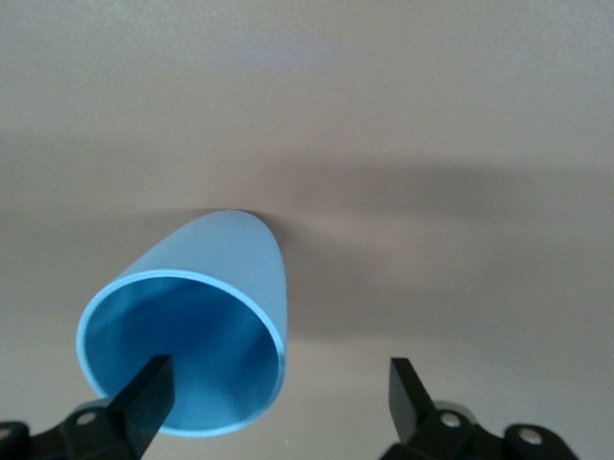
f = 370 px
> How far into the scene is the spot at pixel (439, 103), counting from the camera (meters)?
around 0.203 m
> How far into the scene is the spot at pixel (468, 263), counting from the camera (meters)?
around 0.239 m
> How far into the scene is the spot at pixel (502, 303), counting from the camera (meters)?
around 0.250 m
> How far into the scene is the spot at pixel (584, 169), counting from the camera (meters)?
around 0.217 m
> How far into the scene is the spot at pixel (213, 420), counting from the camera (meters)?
around 0.152 m
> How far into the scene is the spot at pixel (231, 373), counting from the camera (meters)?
around 0.174 m
